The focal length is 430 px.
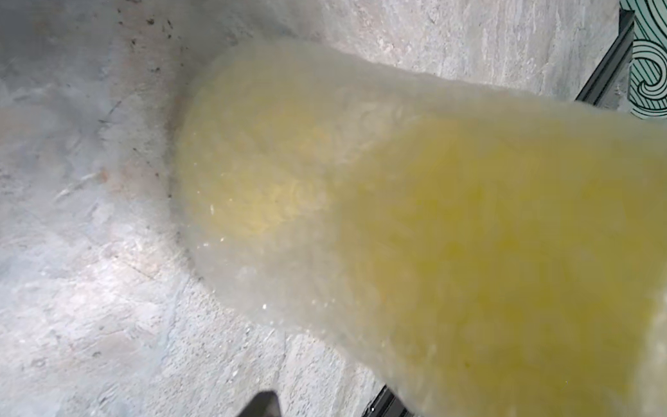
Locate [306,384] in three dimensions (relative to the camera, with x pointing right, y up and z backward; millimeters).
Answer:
(-12, -93, -268)

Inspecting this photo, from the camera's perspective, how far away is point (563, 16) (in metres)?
0.371

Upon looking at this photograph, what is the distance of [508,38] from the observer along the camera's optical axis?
0.314 m

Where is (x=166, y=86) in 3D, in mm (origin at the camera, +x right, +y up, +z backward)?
(-59, 43, -172)

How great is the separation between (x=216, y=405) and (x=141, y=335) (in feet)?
0.186

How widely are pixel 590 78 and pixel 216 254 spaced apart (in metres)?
0.498

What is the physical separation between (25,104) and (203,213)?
0.059 metres

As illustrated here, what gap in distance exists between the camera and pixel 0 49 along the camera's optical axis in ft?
0.469

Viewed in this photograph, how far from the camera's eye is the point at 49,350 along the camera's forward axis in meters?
0.178

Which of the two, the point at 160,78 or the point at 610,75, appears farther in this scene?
the point at 610,75

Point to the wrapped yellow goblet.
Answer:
(454,249)

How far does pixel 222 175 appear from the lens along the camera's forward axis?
163mm

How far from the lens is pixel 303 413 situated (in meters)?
0.272

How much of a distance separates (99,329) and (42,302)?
0.022 meters

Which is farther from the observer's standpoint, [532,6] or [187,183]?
[532,6]

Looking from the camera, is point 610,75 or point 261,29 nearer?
point 261,29

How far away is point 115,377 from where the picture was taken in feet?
0.640

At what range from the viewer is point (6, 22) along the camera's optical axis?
0.142 metres
